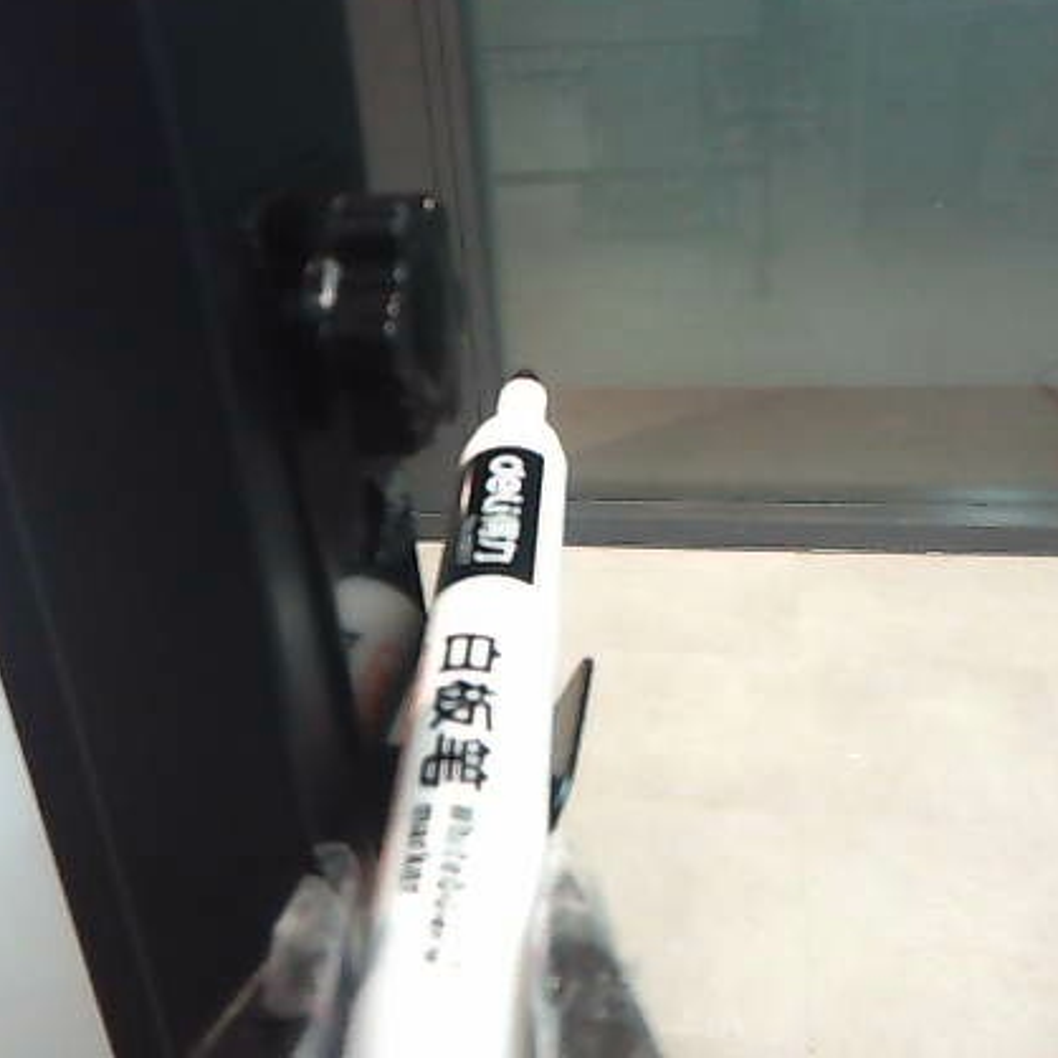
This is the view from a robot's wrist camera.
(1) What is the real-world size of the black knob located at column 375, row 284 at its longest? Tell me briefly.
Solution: Maybe 24 mm.
